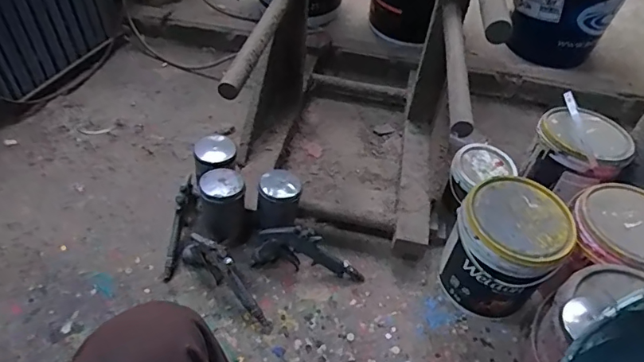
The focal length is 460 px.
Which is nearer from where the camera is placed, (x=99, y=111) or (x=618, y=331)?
(x=618, y=331)

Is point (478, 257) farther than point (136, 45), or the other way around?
point (136, 45)

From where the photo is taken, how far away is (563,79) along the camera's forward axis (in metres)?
1.327

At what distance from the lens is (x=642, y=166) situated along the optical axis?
90.5cm

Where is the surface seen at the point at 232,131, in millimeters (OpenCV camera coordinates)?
(-218, -120, 1128)

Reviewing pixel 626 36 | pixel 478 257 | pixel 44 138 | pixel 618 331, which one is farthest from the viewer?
pixel 626 36

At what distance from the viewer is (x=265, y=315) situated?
82.8 centimetres

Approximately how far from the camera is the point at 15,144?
105.6 centimetres

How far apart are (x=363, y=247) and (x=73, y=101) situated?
0.804 meters

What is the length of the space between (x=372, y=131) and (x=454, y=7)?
1.286 feet

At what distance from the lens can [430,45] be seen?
1019 millimetres

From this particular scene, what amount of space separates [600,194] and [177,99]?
998 millimetres

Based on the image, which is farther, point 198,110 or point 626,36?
point 626,36

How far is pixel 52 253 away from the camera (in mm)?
876

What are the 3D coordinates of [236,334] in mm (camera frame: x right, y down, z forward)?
(-147, 266, 803)

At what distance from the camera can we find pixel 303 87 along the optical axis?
1.209m

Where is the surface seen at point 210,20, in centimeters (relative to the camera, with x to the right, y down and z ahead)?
(-34.7, -50.1, 144.7)

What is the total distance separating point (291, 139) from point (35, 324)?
63.9 centimetres

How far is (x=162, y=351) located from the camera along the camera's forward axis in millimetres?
369

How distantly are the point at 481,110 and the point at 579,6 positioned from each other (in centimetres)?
38.8

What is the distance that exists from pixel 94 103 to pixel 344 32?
0.738m

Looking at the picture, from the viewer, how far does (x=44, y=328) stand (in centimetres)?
78.8

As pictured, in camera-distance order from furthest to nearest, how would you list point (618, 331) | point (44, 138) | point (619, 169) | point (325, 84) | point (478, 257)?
point (325, 84)
point (44, 138)
point (619, 169)
point (478, 257)
point (618, 331)
